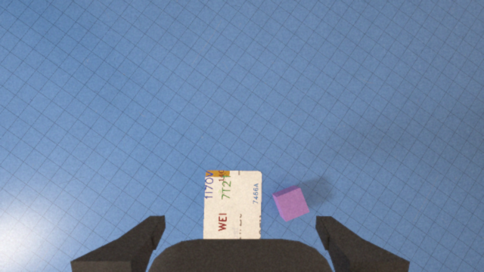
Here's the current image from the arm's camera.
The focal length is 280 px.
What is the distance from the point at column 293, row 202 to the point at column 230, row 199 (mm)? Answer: 60 millimetres
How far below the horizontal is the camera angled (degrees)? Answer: 84 deg
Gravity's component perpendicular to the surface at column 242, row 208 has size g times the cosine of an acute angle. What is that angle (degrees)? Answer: 0 deg
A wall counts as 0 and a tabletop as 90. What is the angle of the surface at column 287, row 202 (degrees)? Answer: 90 deg
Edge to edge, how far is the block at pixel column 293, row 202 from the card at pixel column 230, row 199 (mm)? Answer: 11 millimetres
